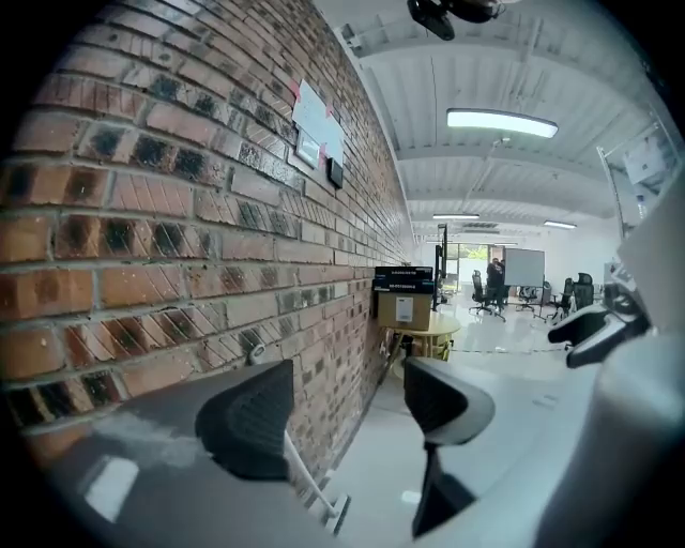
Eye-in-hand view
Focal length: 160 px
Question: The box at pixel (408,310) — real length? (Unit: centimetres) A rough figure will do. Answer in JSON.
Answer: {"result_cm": 31}

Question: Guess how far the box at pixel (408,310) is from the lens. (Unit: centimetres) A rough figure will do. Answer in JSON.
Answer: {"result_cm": 92}

